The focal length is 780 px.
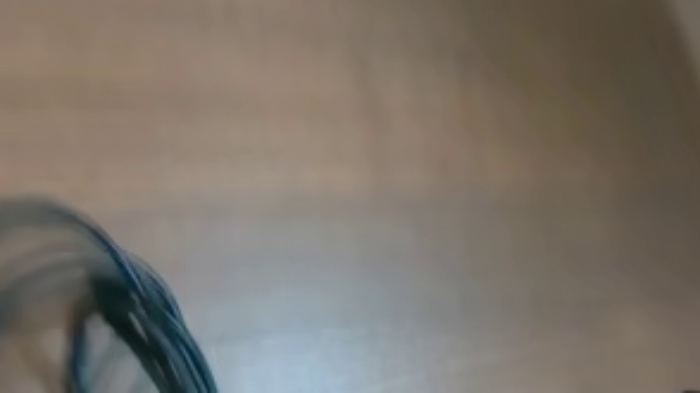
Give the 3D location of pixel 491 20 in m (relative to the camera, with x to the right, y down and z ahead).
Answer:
(0.118, -0.149, 0.651)

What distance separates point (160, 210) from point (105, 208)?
0.096 ft

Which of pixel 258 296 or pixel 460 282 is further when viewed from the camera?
pixel 460 282

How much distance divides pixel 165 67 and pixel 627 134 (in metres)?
0.497

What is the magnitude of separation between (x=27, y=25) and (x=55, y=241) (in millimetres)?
109

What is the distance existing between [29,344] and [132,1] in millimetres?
192

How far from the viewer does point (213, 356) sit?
378 millimetres

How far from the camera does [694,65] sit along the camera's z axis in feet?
3.015

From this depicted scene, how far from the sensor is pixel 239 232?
1.345 feet

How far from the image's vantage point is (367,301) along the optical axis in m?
0.457

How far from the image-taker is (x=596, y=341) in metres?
0.600

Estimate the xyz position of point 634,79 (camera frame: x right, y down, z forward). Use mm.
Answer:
(289, -120, 799)

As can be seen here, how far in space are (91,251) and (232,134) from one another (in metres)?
0.111

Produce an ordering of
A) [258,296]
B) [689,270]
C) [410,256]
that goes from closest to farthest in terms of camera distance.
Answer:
[258,296] → [410,256] → [689,270]

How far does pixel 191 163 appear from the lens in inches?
15.87

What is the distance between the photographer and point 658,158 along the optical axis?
77.5cm

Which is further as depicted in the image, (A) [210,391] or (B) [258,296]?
(B) [258,296]

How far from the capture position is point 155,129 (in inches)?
15.55

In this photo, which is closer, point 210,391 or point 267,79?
point 210,391

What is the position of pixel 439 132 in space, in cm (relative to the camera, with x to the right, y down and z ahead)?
(6.3, -4.7, 55.5)

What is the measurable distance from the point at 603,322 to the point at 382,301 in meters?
0.235

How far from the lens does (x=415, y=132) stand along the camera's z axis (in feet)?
1.759

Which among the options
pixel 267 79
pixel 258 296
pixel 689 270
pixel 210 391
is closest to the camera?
pixel 210 391
